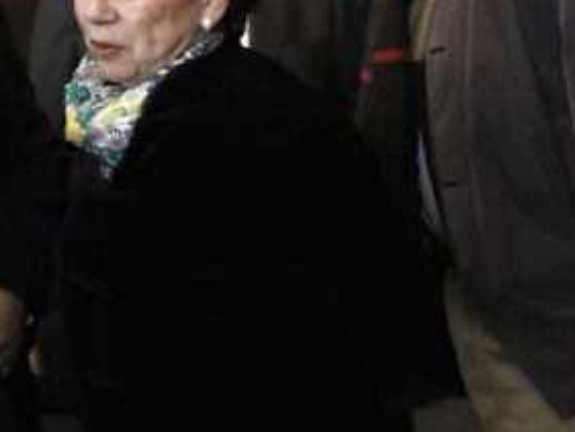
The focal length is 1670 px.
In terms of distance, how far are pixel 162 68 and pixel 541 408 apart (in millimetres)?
844

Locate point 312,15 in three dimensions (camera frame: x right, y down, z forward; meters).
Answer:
(0.06, -0.46, 3.83)

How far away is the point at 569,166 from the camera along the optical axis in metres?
2.51

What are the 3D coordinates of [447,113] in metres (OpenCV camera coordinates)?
(0.25, -0.16, 2.58)

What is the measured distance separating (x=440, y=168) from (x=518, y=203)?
146 millimetres

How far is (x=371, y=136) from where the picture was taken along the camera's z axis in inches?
109

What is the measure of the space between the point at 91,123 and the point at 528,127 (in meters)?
0.67

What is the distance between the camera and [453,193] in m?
2.59

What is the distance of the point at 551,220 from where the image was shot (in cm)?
253

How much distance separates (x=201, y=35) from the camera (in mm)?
2279

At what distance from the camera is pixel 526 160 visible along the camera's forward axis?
2.51 metres

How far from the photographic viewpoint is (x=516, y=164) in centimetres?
251

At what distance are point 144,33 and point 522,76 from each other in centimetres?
60

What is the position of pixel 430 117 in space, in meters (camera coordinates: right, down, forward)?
(0.23, -0.15, 2.63)

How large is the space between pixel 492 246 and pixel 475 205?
68 millimetres

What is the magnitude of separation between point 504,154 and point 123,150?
611 millimetres

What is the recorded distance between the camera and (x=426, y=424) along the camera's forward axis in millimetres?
4716

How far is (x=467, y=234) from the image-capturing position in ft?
8.51
